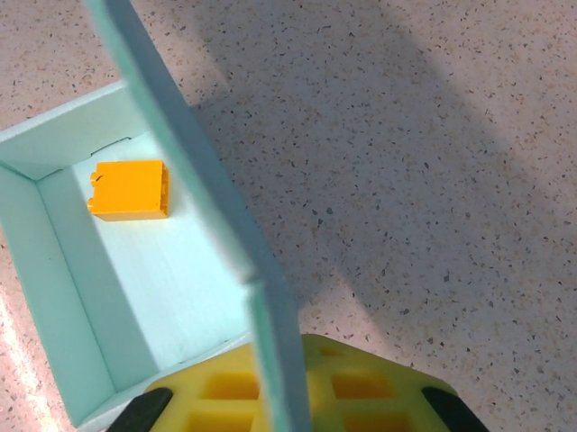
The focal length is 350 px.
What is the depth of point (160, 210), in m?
0.198
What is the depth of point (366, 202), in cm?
21.6
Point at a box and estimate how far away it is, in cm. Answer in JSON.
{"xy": [135, 301], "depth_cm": 19.7}
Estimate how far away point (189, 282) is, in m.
0.201
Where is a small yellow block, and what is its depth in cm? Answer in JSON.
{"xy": [131, 188], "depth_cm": 19.9}
